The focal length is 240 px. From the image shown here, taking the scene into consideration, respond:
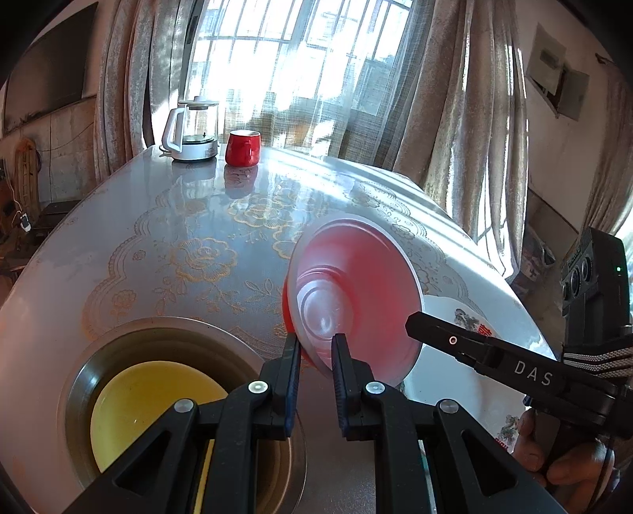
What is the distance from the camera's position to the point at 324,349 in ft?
0.531

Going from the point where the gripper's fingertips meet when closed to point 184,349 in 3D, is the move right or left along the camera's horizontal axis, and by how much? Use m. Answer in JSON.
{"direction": "left", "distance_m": 0.097}

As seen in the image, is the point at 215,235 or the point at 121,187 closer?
the point at 215,235

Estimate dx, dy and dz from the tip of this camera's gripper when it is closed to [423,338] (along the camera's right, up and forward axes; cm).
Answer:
(7.1, -0.6, 1.2)

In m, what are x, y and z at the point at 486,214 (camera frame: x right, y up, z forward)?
(0.884, 0.316, 0.991)

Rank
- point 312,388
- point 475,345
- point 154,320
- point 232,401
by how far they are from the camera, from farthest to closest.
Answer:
point 312,388 > point 154,320 > point 475,345 > point 232,401

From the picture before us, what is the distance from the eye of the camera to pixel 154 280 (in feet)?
0.796

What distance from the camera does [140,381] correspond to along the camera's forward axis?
0.130 m

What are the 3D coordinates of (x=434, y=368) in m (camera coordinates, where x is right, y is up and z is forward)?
(0.124, -0.096, 0.216)

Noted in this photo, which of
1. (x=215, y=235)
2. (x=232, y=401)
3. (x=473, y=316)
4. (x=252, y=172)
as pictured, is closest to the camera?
(x=232, y=401)

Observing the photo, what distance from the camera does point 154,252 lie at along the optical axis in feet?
0.899

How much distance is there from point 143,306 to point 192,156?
0.464m

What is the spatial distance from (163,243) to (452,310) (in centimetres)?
38.6

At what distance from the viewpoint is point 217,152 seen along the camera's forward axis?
0.573 metres

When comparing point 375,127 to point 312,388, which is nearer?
point 312,388

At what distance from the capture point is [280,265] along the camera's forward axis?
31.5 centimetres

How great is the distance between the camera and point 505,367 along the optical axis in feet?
0.247

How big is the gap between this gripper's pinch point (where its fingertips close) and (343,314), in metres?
0.061

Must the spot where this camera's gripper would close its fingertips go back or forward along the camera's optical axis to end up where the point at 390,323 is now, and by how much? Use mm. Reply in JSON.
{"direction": "forward", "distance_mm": 50}

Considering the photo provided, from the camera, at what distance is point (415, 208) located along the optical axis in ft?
1.997

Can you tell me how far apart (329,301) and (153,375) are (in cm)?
14.5

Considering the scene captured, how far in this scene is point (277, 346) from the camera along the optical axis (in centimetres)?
22.6

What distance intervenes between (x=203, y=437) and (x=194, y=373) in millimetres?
95

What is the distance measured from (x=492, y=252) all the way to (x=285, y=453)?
4.663ft

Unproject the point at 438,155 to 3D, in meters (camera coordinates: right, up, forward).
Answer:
(0.539, 0.522, 0.858)

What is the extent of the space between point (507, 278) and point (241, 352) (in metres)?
1.639

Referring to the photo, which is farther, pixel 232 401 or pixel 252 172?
pixel 252 172
